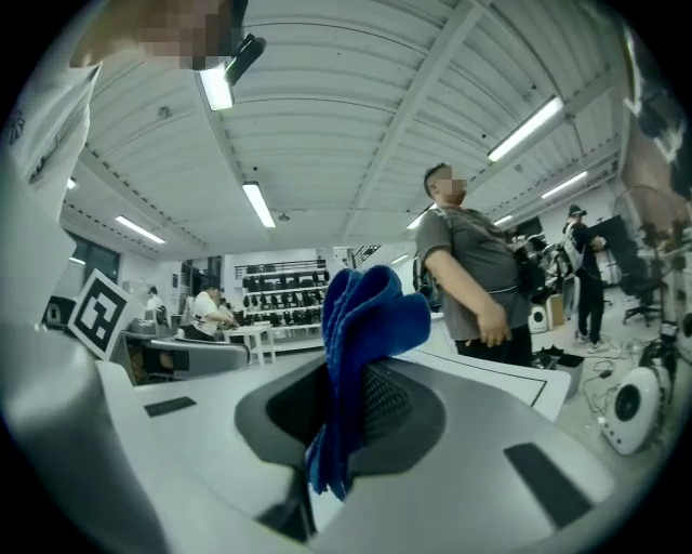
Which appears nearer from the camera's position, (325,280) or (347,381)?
(347,381)

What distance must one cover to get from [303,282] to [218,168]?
2577 mm

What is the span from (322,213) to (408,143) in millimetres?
2023

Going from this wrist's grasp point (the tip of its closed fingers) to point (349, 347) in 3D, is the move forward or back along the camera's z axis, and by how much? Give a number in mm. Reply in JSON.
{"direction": "back", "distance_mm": 21}

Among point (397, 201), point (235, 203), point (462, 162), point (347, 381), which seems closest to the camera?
point (347, 381)

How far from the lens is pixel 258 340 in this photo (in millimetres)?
2103

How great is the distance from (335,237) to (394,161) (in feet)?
8.423

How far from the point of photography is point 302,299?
135.50 inches

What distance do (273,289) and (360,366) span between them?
364.4 centimetres

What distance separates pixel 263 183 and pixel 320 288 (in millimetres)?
2303

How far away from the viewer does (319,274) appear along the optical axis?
3.627 metres

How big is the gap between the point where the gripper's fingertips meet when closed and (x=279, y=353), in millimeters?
3799

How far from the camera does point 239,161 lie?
5.244 ft

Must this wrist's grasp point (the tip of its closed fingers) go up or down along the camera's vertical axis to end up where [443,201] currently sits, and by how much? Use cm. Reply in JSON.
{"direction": "up", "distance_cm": 44.3}

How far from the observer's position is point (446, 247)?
585 millimetres

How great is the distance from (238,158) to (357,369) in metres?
2.464

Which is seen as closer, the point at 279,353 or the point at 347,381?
the point at 347,381

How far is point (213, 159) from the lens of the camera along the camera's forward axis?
140.7cm

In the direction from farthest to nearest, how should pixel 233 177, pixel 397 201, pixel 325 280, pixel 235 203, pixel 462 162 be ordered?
1. pixel 325 280
2. pixel 397 201
3. pixel 235 203
4. pixel 462 162
5. pixel 233 177

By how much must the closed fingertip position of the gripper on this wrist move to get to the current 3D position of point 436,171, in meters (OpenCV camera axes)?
(0.514, -0.626, 0.661)

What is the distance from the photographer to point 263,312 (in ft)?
10.481

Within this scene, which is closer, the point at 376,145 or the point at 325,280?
the point at 376,145

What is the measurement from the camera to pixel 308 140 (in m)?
1.551

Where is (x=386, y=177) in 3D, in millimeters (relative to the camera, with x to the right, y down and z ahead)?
(632, -1502, 2335)

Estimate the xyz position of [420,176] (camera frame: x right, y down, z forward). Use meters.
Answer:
(1.207, -1.577, 2.325)

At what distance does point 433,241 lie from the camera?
608mm

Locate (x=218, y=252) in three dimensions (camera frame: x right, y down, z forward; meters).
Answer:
(-3.302, -0.518, 3.570)
